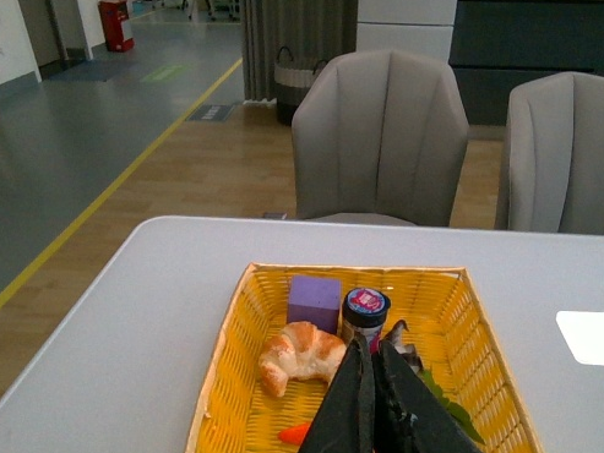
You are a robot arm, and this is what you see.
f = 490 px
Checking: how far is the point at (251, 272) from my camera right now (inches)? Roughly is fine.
about 24 inches
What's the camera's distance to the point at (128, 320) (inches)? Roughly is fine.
about 25 inches
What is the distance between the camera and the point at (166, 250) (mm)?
about 800 millimeters
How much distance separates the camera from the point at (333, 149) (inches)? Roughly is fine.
about 48 inches
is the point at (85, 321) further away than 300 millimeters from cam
yep
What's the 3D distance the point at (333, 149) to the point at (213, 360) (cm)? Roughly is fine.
about 85 centimeters
